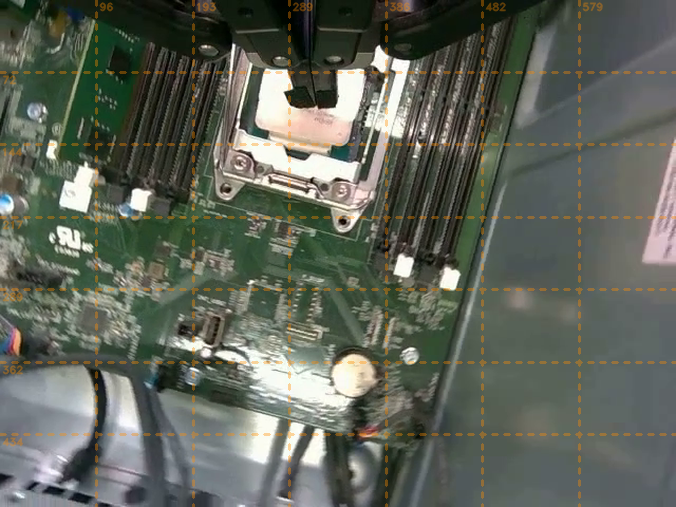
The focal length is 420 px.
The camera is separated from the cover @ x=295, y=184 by 7.4 in.
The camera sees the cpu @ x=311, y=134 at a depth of 7.3 in.
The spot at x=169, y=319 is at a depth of 7.6 in.
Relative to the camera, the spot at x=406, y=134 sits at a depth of 7.6 in.
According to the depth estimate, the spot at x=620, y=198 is 4.2 in from the camera.
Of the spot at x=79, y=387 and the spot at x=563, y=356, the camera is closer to the spot at x=563, y=356.
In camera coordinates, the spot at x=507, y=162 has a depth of 7.5 in.
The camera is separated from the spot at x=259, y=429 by 8.2 in.
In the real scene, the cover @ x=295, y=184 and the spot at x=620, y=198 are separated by 4.9 in, point to point.
